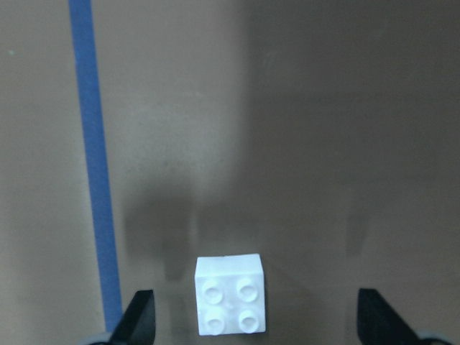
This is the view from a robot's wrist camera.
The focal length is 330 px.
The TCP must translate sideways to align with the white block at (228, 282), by 1.4 cm left.
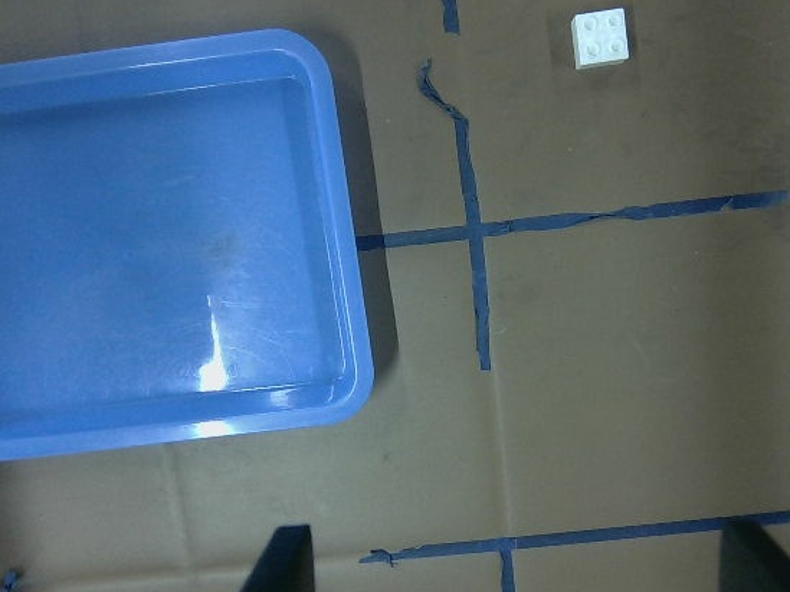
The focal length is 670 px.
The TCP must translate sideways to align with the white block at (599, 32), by 7.5 cm right.
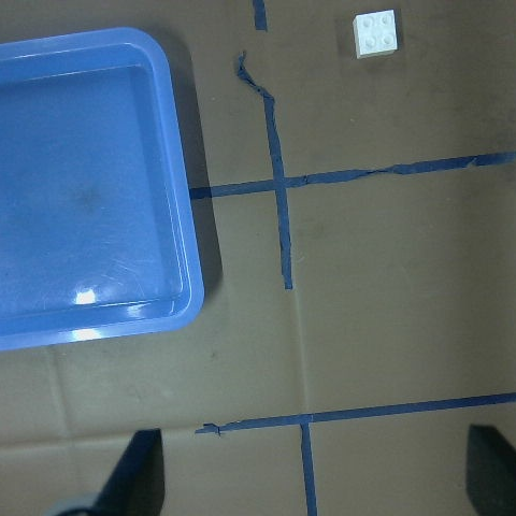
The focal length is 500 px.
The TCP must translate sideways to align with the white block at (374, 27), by 7.0 cm right.
